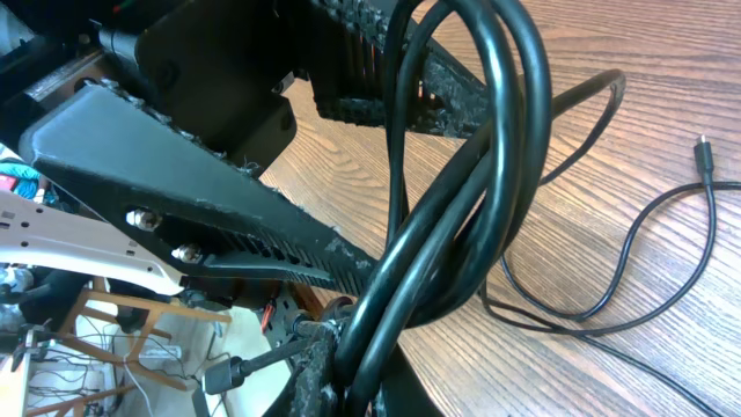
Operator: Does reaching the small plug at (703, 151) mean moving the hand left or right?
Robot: It's right for the small plug at (703, 151).
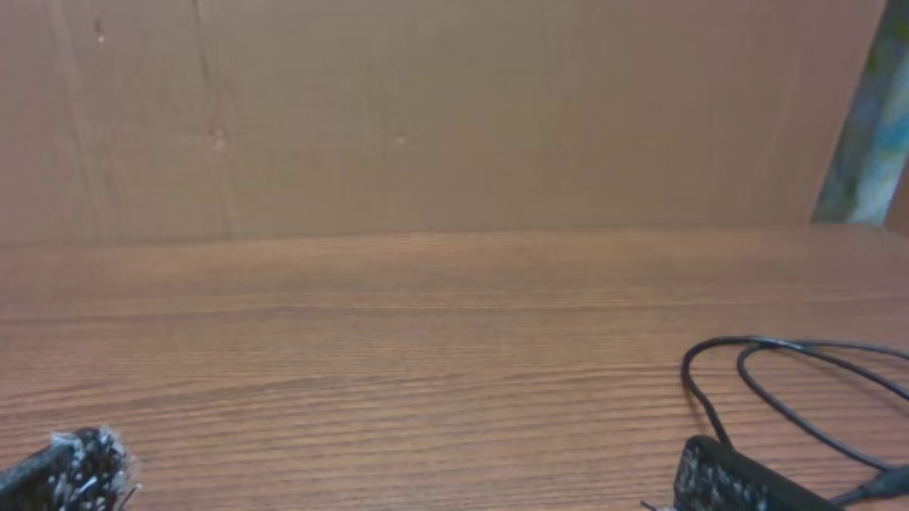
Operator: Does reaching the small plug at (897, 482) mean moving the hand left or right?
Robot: It's right for the small plug at (897, 482).
